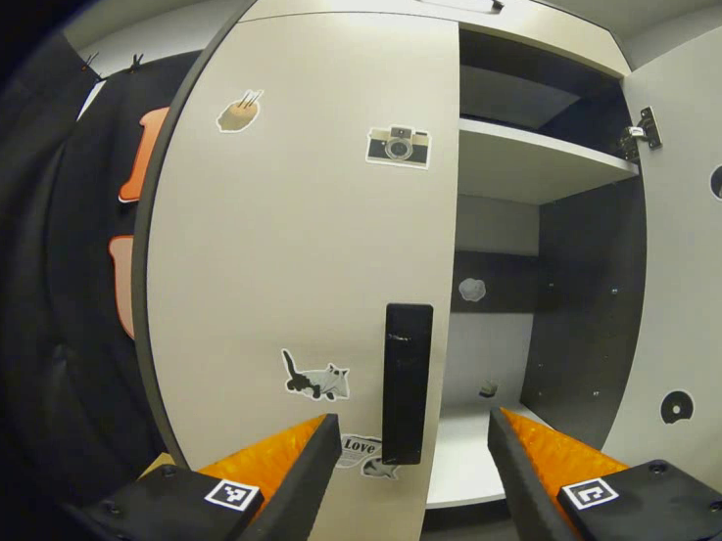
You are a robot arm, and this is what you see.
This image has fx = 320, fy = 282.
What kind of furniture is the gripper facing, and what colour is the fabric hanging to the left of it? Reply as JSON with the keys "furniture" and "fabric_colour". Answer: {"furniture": "cabinet", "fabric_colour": "black"}
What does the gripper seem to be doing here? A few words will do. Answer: Opening or closing a cabinet door
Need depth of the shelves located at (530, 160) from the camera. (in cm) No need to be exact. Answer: 31 centimeters
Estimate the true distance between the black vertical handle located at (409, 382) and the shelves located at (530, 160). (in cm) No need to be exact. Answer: 31 centimeters
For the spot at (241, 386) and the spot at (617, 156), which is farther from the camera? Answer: The spot at (617, 156)
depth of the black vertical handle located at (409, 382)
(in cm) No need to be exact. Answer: 19 centimeters
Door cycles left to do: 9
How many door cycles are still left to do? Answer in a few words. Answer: 9 door cycles
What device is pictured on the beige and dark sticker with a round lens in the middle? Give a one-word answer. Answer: camera
